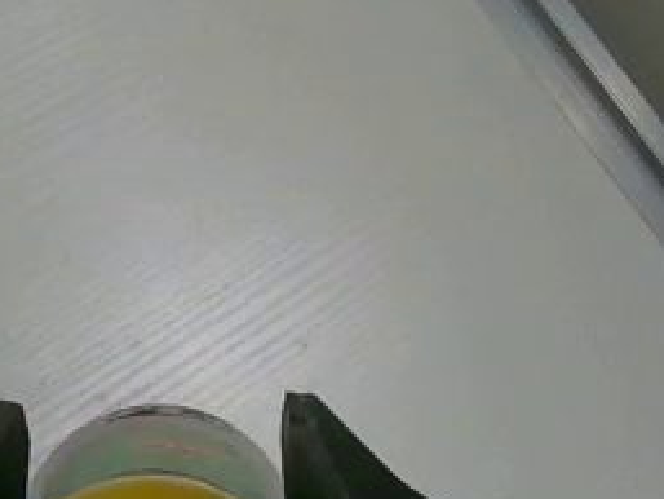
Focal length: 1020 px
| camera proximity point (611, 71) vs point (427, 339) | point (427, 339) |
| camera proximity point (577, 120) vs point (189, 319) | point (189, 319) |
| camera depth of point (605, 407) (cm) | 32.8 |
| distance between point (60, 218) and point (611, 71) (cm) | 19.9 |
| range to point (241, 200) (cm) | 32.2 |
